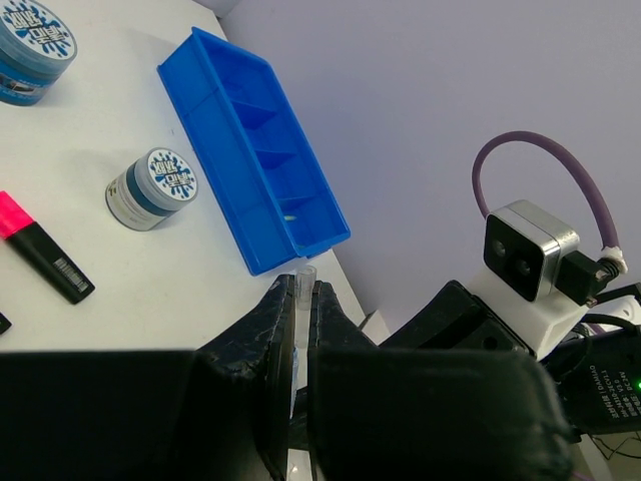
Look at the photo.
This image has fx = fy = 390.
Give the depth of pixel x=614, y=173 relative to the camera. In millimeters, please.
620 mm
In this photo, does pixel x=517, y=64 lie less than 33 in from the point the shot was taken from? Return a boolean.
true
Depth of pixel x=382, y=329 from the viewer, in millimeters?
808 mm
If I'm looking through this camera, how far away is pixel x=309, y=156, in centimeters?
68.0 cm
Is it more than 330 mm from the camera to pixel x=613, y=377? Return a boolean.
false
